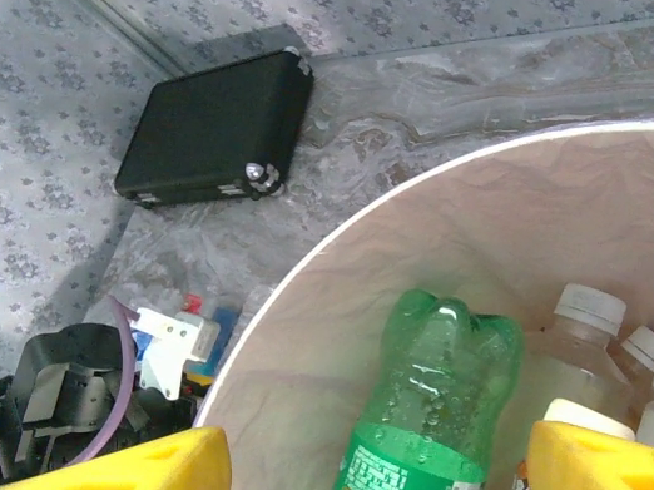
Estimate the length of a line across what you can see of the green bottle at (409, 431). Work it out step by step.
Physical span ~ 5.7 cm
Opposite edges: (360, 416), (491, 458)
Span in pixels = sqrt((491 - 360)**2 + (458 - 416)**2) = 138 px
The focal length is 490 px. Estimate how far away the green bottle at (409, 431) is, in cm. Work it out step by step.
Depth = focal length * physical span / span in pixels = 490 * 5.7 / 138 = 20.2 cm
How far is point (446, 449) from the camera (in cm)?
19.3
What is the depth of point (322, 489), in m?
0.239
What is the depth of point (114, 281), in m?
0.755
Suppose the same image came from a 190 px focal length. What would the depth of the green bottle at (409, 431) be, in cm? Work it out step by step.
Depth = focal length * physical span / span in pixels = 190 * 5.7 / 138 = 7.8 cm
